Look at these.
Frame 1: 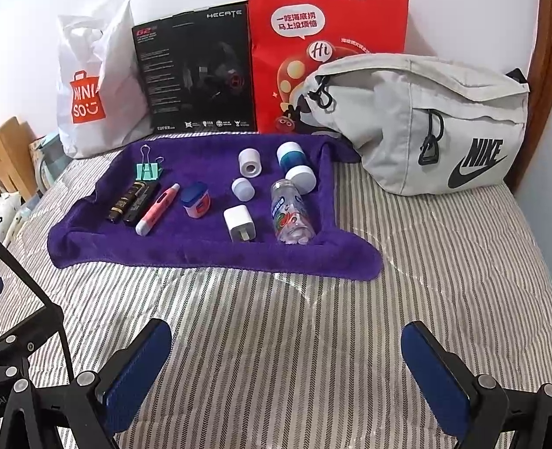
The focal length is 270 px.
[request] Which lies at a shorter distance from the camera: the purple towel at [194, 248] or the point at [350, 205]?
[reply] The purple towel at [194, 248]
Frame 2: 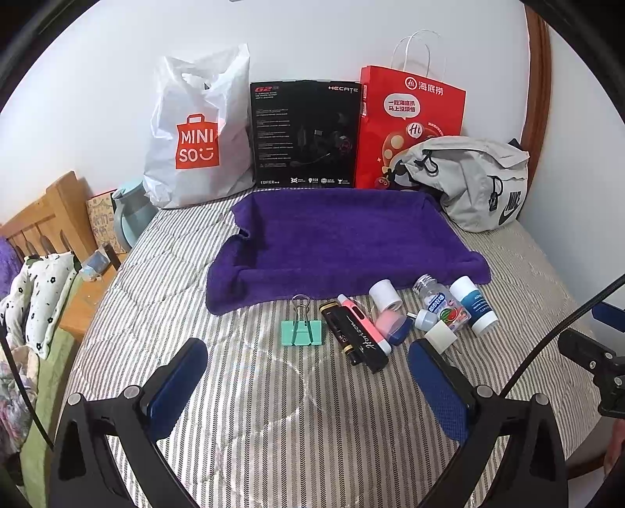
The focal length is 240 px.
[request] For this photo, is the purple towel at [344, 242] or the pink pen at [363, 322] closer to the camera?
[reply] The pink pen
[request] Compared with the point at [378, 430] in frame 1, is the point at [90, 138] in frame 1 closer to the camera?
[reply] No
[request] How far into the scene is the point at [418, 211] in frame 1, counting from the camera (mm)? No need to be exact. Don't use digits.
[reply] Three hundred twelve millimetres
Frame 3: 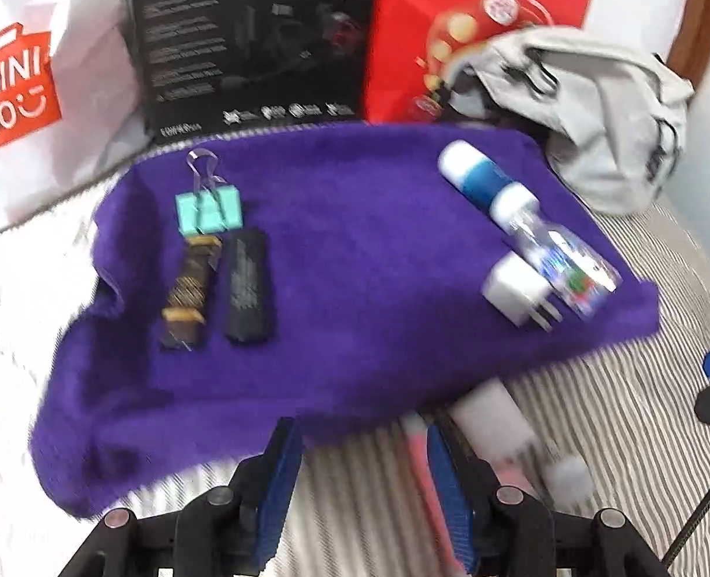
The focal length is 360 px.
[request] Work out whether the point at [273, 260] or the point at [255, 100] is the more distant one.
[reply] The point at [255, 100]
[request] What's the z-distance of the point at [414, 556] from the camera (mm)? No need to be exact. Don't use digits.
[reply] One hundred twenty-one millimetres
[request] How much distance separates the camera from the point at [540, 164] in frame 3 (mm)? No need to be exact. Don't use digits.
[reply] Two hundred sixty-eight millimetres
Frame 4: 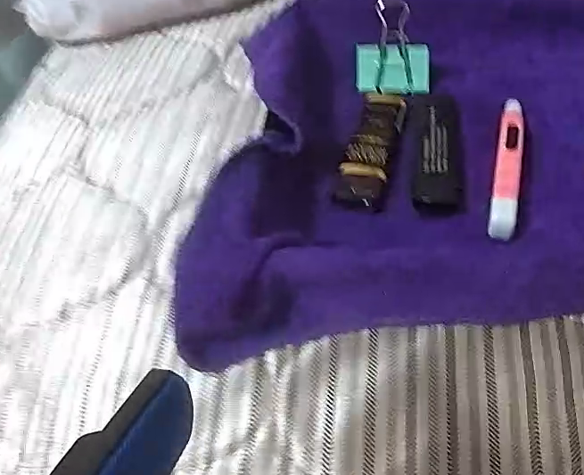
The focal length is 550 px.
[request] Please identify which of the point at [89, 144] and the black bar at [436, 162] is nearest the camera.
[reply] The black bar at [436, 162]
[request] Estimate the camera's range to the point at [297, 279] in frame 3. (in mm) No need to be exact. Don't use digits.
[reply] Two hundred four millimetres
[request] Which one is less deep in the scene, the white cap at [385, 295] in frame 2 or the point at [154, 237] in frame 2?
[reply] The white cap at [385, 295] in frame 2
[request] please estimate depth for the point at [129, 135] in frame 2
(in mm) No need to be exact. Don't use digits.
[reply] Four hundred forty-three millimetres
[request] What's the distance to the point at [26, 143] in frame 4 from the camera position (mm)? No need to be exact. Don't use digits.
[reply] Three hundred fifty millimetres
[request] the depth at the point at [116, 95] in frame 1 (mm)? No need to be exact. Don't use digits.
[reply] Three hundred eighty-three millimetres
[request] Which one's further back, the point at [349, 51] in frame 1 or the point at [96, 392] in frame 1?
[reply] The point at [349, 51] in frame 1
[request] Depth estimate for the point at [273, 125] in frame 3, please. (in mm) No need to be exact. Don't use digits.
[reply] Three hundred twenty-four millimetres
